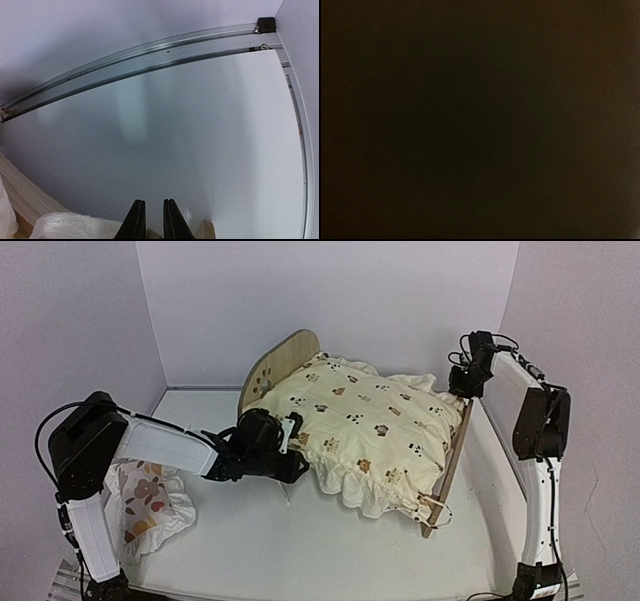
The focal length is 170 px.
which farther the pale panel at x=199, y=139 or the metal track at x=149, y=55	the metal track
the pale panel at x=199, y=139 to the spot at pixel x=237, y=140 dist	4.7 centimetres
estimated depth of the spot at pixel x=237, y=140	18.6 centimetres
sensor-to-spot at pixel x=48, y=12 distance	14.5 centimetres
